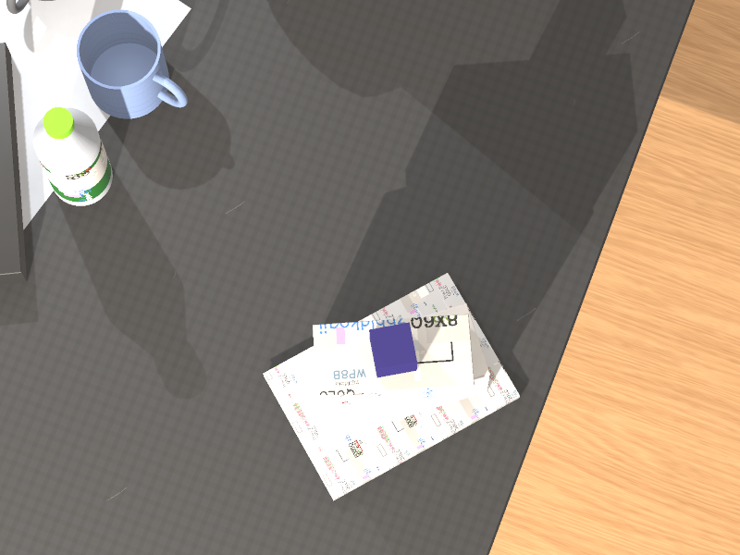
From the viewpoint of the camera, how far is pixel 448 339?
2.402 m

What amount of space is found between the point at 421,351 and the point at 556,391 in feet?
2.967

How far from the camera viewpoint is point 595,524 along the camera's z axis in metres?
3.231

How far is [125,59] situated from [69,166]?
8.33 inches

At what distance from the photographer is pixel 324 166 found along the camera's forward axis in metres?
2.606

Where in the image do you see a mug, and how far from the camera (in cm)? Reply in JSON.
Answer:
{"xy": [126, 65], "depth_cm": 263.3}

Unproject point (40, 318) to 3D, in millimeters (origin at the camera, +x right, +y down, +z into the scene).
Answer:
(-350, 44, 2567)

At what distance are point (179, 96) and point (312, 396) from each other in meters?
0.360

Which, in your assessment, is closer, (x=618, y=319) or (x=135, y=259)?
(x=135, y=259)

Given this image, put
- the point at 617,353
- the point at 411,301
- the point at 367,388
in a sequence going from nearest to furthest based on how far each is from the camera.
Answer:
the point at 367,388 < the point at 411,301 < the point at 617,353

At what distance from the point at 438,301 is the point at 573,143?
9.05 inches

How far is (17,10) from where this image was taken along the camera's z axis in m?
2.611

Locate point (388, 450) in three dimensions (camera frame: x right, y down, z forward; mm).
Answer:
(19, 180, 2516)

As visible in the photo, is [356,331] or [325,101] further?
[325,101]

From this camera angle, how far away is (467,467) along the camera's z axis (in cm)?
252.1

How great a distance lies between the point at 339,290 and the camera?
101.22 inches

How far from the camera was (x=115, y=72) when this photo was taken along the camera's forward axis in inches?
103.59

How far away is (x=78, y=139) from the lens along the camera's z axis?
2.452 metres

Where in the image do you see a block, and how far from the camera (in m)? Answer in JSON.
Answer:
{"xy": [393, 350], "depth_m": 2.359}
